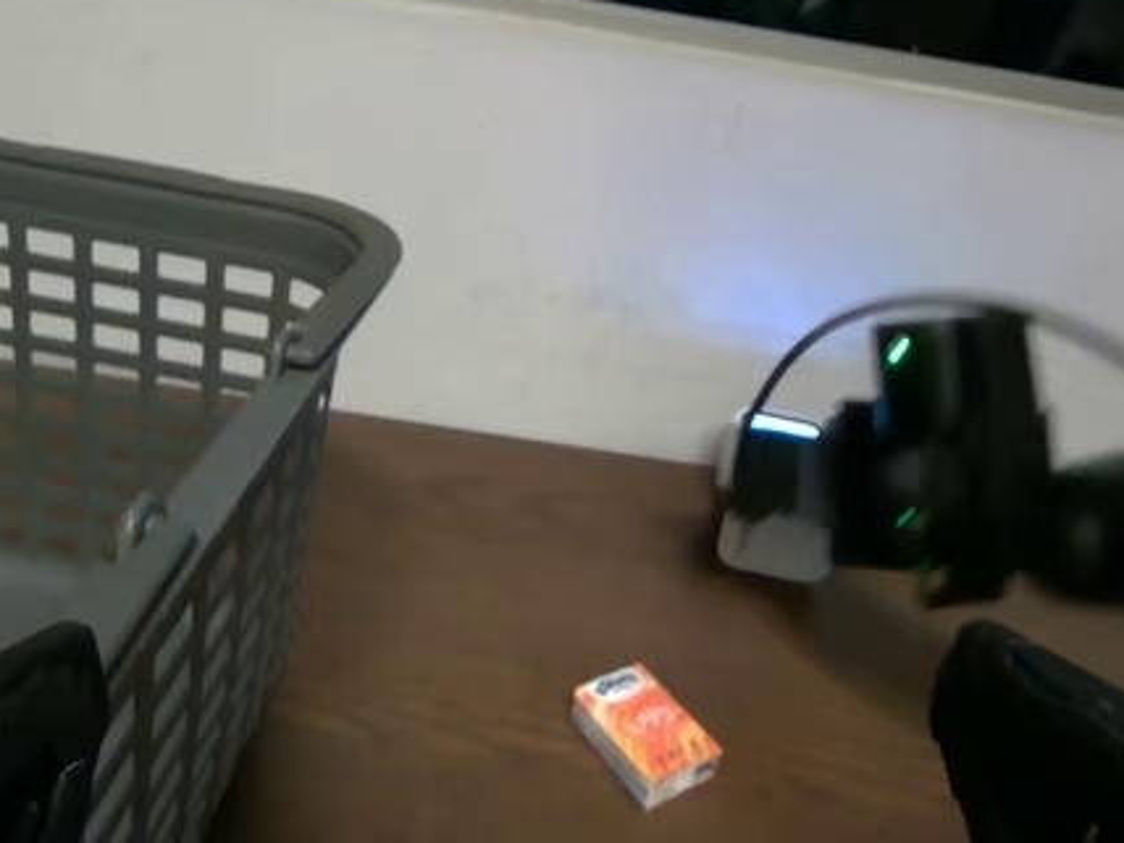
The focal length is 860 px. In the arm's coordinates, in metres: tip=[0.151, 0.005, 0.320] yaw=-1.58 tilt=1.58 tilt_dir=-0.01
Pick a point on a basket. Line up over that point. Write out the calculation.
Basket: pixel (1, 334)
Spot straight below the gripper: below the image
Gap right in the image ≈ -0.247 m
Gap up in the image ≈ 0.342 m
Image right, in the arm's axes = (cos(yaw), sin(yaw)) = (cos(-1.58), sin(-1.58)) = (-0.009, -1.000)
Image up, in the arm's axes = (-sin(yaw), cos(yaw)) = (1.000, -0.009)
Move = gap right × image right + gap up × image up = -0.247 × (-0.009, -1.000) + 0.342 × (1.000, -0.009) = (0.344, 0.244) m
Goal = tip + move = (0.151, 0.005) + (0.344, 0.244) = (0.495, 0.249) m
Distance to move = √(0.344² + 0.244²) = 0.422 m
Lined up before the move (within 0.02 m)? 0.422 ≥ 0.02, so no
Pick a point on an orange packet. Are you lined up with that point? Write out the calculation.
Orange packet: pixel (642, 728)
Spot straight below the gripper: below the image
Gap right in the image ≈ 0.129 m
Gap up in the image ≈ 0.278 m
Image right, in the arm's axes = (cos(yaw), sin(yaw)) = (cos(-1.58), sin(-1.58)) = (-0.009, -1.000)
Image up, in the arm's axes = (-sin(yaw), cos(yaw)) = (1.000, -0.009)
Move = gap right × image right + gap up × image up = 0.129 × (-0.009, -1.000) + 0.278 × (1.000, -0.009) = (0.277, -0.132) m
Goal = tip + move = (0.151, 0.005) + (0.277, -0.132) = (0.428, -0.127) m
Distance to move = √(0.277² + (-0.132)²) = 0.307 m
Lined up (within 0.02 m)? 0.307 ≥ 0.02, so no
